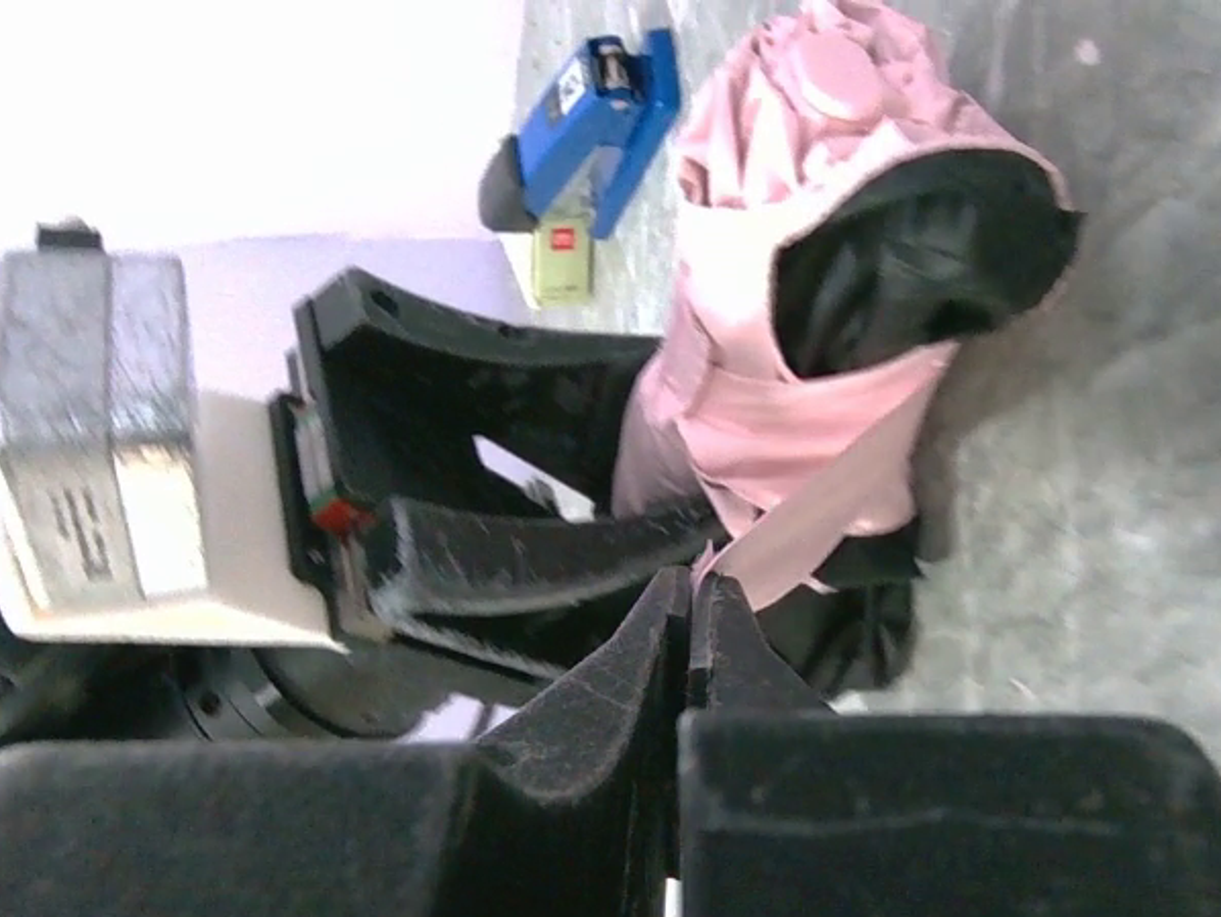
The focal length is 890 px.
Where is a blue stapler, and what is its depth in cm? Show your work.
Location: (597, 123)
Opposite edges: (535, 104), (645, 167)
Size in pixels = √((645 − 535)² + (167 − 104)²) = 127 px
Real size ≈ 5.1 cm
Depth = focal length × real size ÷ size in pixels = 890 × 5.1 ÷ 127 = 35.7 cm
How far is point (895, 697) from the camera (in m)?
0.243
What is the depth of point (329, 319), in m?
0.192
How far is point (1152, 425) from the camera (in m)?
0.147
